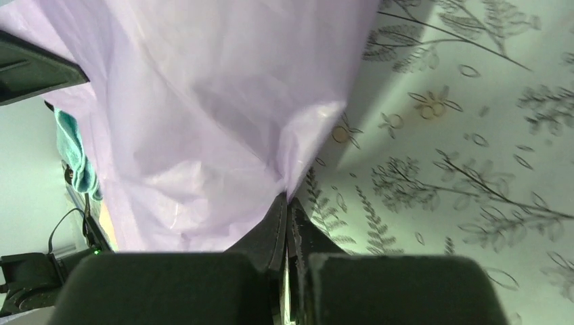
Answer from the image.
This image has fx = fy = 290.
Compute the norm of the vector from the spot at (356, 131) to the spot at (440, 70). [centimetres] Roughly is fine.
around 4 centimetres

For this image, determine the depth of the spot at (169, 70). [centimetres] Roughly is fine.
around 17 centimetres

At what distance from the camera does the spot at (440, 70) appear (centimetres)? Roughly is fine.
around 10 centimetres

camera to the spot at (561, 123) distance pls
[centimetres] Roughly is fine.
around 8 centimetres

